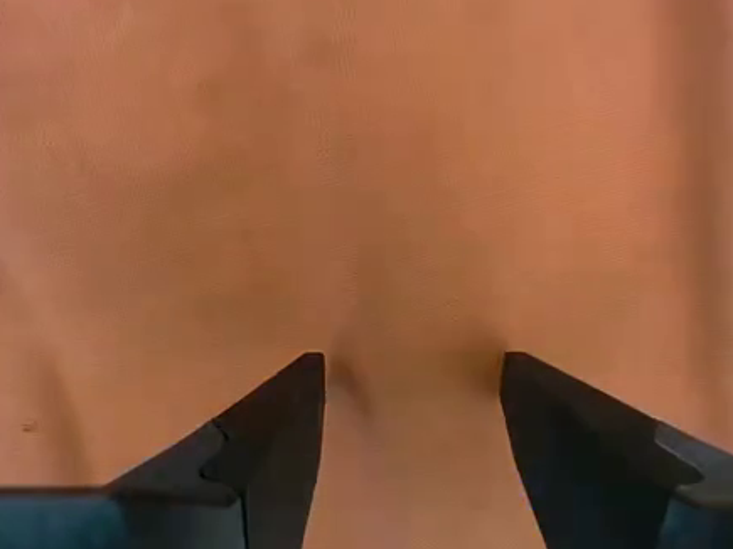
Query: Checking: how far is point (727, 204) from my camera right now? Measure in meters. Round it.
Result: 0.11
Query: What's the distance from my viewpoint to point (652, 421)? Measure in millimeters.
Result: 74
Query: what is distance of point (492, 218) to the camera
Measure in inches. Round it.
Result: 4
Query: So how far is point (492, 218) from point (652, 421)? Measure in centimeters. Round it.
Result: 5
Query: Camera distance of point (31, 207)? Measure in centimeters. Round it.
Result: 11
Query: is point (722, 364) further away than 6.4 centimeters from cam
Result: yes
